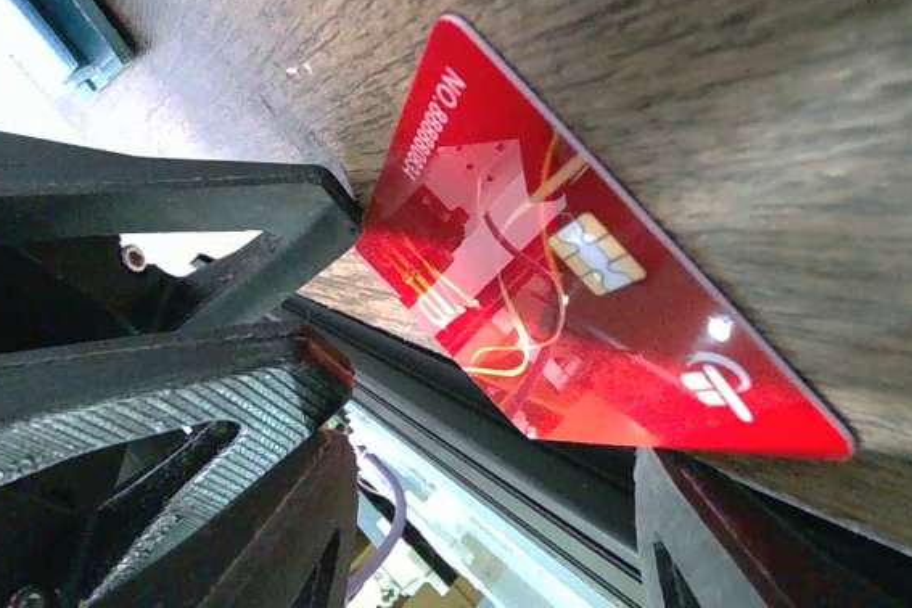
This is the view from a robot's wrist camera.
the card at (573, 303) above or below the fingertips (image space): above
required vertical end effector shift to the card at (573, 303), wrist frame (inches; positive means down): -1.3
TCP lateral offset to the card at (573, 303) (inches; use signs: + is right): 0.3
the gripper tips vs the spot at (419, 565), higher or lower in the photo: higher
